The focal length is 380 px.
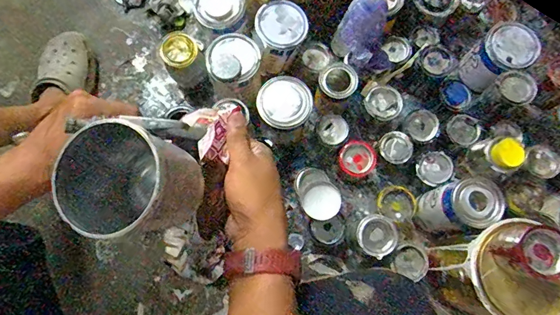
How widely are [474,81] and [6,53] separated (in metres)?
1.069

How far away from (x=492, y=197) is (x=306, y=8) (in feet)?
1.659

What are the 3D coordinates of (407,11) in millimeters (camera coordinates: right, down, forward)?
(270, -311, 810)

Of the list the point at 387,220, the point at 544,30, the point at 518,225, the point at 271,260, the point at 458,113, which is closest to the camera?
the point at 271,260

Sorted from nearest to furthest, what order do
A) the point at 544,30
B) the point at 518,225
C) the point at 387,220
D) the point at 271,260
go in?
1. the point at 271,260
2. the point at 518,225
3. the point at 387,220
4. the point at 544,30

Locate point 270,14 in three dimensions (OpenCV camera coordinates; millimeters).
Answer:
(-18, -280, 747)

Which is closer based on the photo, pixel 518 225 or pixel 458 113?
pixel 518 225

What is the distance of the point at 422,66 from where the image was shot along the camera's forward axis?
0.790 meters

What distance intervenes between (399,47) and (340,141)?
0.804 feet

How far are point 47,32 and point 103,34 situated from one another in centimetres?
14.4

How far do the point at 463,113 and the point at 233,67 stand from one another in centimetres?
48.0

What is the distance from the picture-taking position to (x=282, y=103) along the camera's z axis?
0.726 metres

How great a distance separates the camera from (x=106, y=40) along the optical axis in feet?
3.017

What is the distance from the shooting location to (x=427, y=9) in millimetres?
804

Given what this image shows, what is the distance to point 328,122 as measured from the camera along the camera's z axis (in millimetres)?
778

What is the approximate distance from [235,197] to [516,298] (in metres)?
0.459

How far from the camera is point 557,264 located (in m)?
0.516

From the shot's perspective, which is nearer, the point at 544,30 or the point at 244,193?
the point at 244,193

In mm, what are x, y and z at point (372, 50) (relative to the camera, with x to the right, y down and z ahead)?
(185, -214, 760)

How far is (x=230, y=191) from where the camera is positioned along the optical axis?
1.193ft

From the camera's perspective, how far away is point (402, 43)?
0.815 metres

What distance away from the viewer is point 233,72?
731 mm

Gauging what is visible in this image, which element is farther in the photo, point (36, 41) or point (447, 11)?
point (36, 41)
